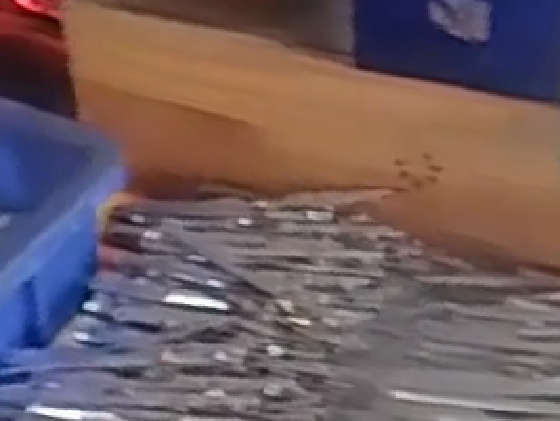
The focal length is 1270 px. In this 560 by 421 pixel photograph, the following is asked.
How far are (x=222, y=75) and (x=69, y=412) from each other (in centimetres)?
17.7

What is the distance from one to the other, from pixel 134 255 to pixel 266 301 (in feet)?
0.221

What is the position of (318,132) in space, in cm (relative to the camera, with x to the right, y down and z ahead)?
(1.7, -3.5, 56.8)

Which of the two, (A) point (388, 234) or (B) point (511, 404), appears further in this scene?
(A) point (388, 234)

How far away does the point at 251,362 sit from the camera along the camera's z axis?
1.587 ft

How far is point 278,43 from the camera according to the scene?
0.557 metres

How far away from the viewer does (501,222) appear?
547 millimetres

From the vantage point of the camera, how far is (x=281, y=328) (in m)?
0.502

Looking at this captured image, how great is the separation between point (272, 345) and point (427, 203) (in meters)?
0.108

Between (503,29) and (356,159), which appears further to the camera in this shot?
(356,159)

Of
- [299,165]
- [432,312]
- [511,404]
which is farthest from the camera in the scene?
[299,165]

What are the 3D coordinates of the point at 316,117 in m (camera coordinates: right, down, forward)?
(0.016, -0.041, 0.566)

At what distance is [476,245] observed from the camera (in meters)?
0.559

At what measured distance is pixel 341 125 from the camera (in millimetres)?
562

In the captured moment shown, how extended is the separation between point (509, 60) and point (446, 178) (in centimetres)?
7.2

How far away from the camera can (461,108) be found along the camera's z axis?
0.534 m

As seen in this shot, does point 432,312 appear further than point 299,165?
No

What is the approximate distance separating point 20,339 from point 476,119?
0.211 metres

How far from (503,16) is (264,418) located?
17.9cm

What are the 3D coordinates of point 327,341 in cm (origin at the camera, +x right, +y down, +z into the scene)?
(1.9, 5.2, 49.9)

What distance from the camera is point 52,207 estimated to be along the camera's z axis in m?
0.493

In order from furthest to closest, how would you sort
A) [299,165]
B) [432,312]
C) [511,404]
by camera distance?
[299,165], [432,312], [511,404]

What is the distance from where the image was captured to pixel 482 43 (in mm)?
497
